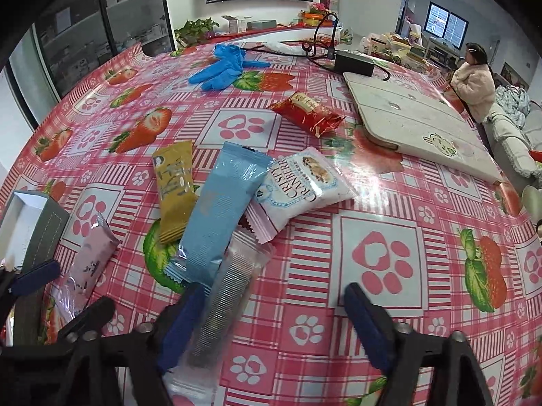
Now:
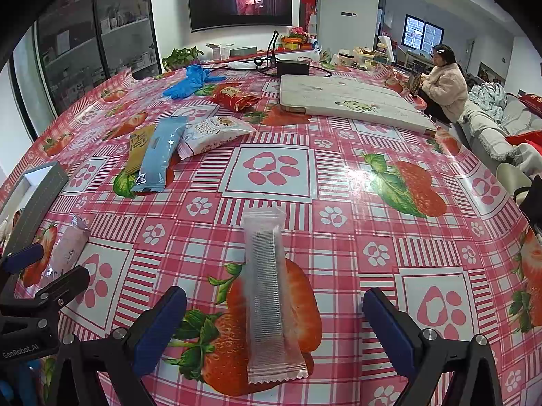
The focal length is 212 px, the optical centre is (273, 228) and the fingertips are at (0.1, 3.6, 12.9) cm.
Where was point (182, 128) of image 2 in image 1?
[254, 176]
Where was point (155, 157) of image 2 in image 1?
[214, 230]
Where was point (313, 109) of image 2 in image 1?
[405, 147]
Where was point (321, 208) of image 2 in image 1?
[429, 322]
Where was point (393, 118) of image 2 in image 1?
[473, 167]
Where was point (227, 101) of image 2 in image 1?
[299, 116]
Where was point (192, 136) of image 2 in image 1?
[271, 196]
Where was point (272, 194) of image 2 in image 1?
[391, 309]
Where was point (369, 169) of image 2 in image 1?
[464, 258]
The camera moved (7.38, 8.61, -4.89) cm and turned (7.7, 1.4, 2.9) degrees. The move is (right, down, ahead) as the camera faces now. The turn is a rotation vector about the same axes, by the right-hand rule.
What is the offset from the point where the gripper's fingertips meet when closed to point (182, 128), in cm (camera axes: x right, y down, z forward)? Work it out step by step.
Same point in image 1: (254, 176)
Lens distortion: too large to triangulate
Estimated depth: about 18.2 cm
Right of the camera: about -9.2 cm
Down from the camera: about -10.1 cm
From the fingertips = (right, down, depth) - fingertips = (-9.2, -10.1, 18.2) - (0.1, 3.6, 12.9) = (-9.3, -13.7, 5.3) cm
Between the fingers? no
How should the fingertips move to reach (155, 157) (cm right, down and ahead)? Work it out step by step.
Same point in image 1: (214, 230)
Lens distortion: too large to triangulate
Estimated depth: about 16.3 cm
Right of the camera: about -10.7 cm
Down from the camera: about -6.5 cm
From the fingertips = (right, down, depth) - fingertips = (-10.7, -6.5, 16.3) - (0.1, 3.6, 12.9) = (-10.8, -10.1, 3.4) cm
Between the fingers? no
